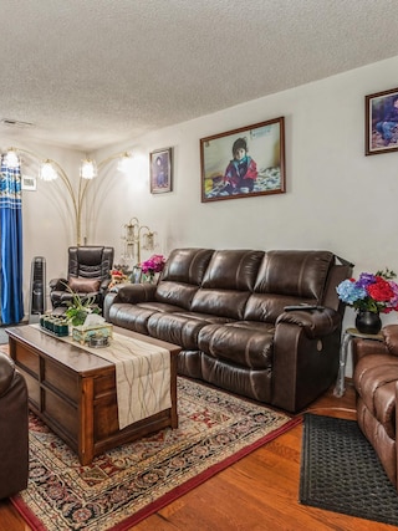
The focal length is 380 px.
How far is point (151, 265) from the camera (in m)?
4.36
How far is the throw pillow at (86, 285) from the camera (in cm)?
464.8
